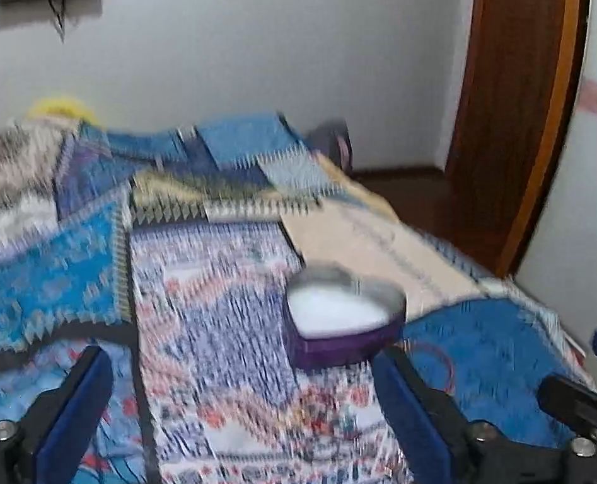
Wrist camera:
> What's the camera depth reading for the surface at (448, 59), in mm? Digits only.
1970
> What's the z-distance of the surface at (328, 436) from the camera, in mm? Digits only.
222
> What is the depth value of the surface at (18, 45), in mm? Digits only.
1001
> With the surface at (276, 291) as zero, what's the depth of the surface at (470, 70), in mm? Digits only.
1557
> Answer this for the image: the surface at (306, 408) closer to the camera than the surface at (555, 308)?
Yes.
